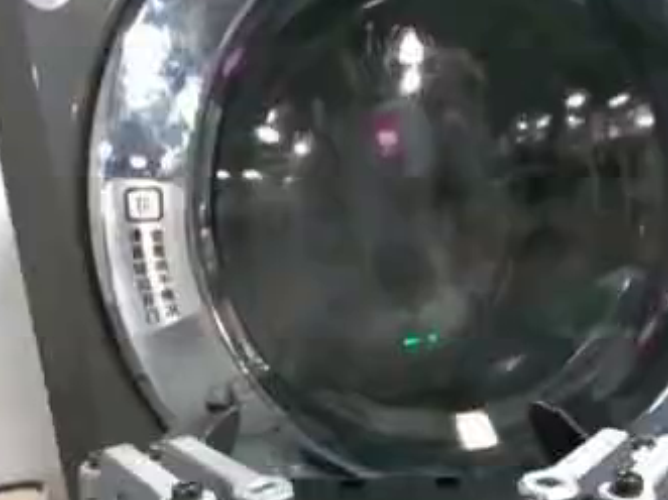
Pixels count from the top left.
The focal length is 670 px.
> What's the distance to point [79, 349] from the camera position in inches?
Approx. 19 in.
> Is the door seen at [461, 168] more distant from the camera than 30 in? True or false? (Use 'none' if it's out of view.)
False.
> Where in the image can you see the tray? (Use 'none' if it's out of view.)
none
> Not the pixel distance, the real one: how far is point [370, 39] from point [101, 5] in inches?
Approx. 8 in.
